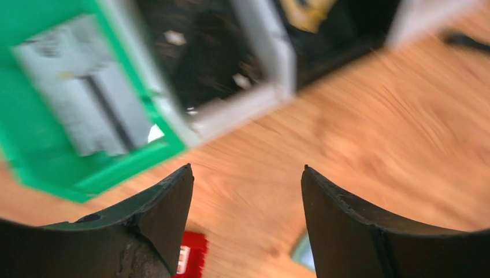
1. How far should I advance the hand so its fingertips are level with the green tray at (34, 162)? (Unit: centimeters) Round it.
around 3 cm
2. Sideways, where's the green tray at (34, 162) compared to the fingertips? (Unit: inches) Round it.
7 in left
